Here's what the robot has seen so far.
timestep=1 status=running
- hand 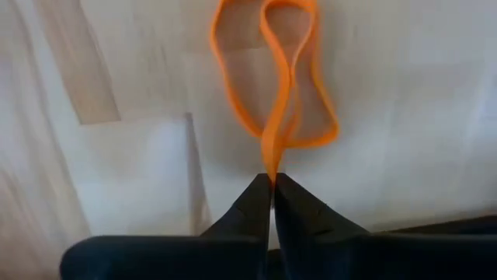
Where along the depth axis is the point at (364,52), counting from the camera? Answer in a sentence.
The point at (364,52) is at a depth of 10.0 cm.
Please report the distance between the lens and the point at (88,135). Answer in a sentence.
Seen from the camera, the point at (88,135) lies at a depth of 10.1 cm.
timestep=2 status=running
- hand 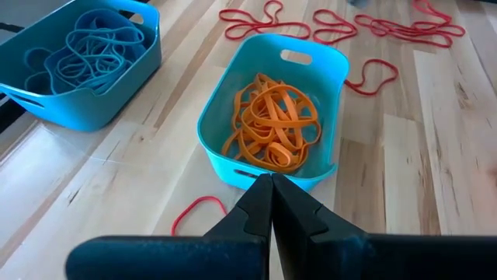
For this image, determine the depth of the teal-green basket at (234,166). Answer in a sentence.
The distance between the camera and the teal-green basket at (234,166) comes out to 17.1 cm.
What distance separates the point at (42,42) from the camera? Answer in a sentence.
The point at (42,42) has a depth from the camera of 24.9 cm.
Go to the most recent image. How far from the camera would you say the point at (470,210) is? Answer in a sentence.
The point at (470,210) lies at roughly 21.6 cm from the camera.
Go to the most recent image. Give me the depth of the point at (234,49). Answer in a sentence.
The distance between the lens and the point at (234,49) is 33.3 cm.
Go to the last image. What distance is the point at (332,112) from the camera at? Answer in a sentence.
From the lens, the point at (332,112) is about 23.0 cm away.
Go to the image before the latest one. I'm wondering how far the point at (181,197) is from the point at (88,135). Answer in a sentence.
The distance from the point at (88,135) to the point at (181,197) is 4.7 cm.
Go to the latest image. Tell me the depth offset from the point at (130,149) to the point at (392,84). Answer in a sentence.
Compared with the point at (130,149), the point at (392,84) is farther from the lens by 7.0 cm.
